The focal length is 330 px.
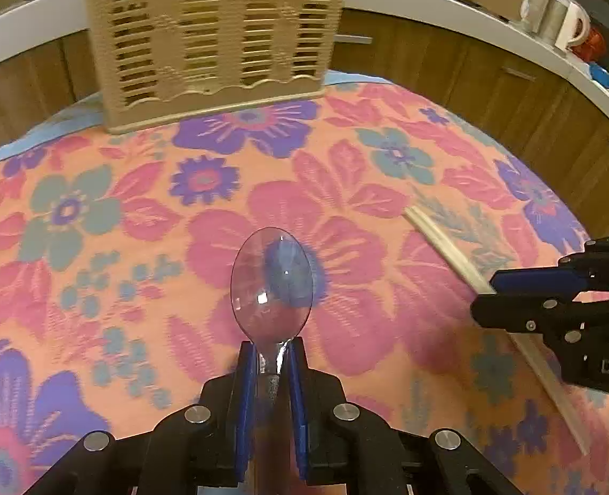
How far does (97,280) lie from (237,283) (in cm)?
6.9

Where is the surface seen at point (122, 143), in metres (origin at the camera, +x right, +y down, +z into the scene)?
(-0.123, -0.075, 0.194)

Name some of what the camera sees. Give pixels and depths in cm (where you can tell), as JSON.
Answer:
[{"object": "floral cloth", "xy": [71, 216], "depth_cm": 15.2}, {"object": "floral tabletop", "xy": [61, 248], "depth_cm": 13.9}, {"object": "basket", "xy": [215, 18], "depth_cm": 17.0}, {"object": "white countertop", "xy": [431, 7]}, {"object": "clear spoon", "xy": [272, 285]}]

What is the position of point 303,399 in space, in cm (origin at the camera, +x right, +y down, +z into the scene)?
(0.0, 4.1, 8.1)

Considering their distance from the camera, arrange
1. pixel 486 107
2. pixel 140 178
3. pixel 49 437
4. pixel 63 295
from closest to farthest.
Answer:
pixel 49 437
pixel 63 295
pixel 140 178
pixel 486 107

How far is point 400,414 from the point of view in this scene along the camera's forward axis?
12.3 cm

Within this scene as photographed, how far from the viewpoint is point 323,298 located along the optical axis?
150mm

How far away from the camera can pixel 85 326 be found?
0.119 meters

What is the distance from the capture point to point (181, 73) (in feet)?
0.626

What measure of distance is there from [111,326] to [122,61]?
16.6cm

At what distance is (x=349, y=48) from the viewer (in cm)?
38.2

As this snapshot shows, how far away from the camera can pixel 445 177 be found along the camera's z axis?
22.8cm

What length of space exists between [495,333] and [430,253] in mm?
60

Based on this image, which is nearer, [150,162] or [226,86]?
[150,162]

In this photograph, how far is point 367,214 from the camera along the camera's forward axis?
0.616ft

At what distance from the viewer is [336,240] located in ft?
0.562

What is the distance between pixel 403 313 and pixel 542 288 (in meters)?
0.082

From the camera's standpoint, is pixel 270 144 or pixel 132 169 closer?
pixel 132 169
